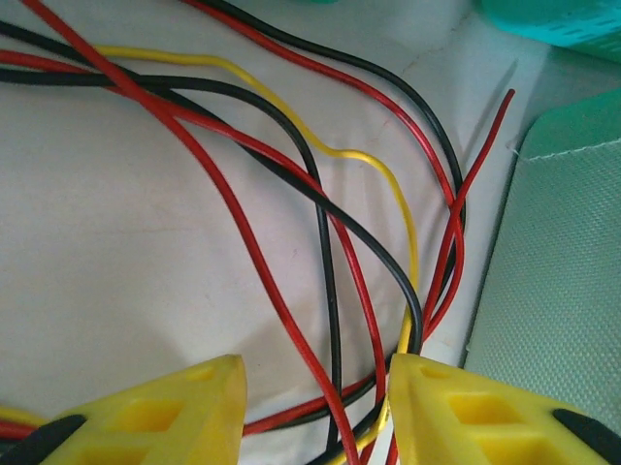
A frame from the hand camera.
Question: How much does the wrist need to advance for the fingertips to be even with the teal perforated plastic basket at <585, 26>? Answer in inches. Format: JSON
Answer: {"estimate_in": 4.6}

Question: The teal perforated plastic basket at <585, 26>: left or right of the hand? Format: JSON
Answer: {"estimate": "right"}

